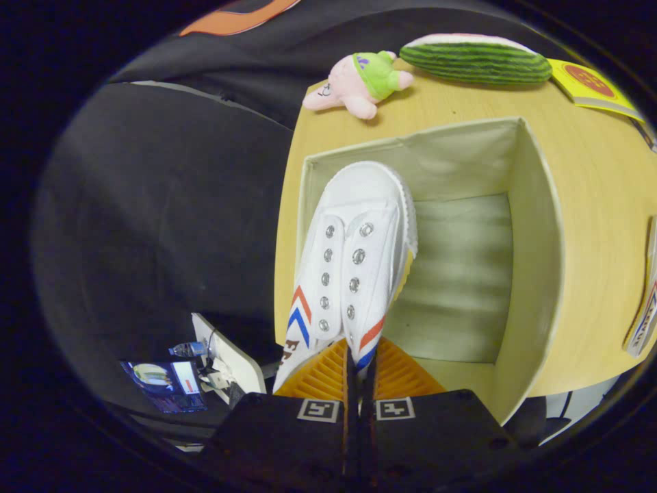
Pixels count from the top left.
[request] Find the depth of the spot at (x=376, y=130). I need it in mm.
[reply] ~370 mm.
[request] Find the depth of the spot at (x=185, y=161). I need it in mm.
[reply] ~608 mm.
[request] Find the depth of the spot at (x=351, y=229). I need it in mm.
[reply] ~128 mm.
[request] Find the depth of the spot at (x=213, y=377). I need it in mm.
[reply] ~599 mm.
[request] Find the depth of the spot at (x=424, y=242). I need it in mm.
[reply] ~299 mm.
[request] Find the depth of the spot at (x=397, y=151). I need it in mm.
[reply] ~165 mm.
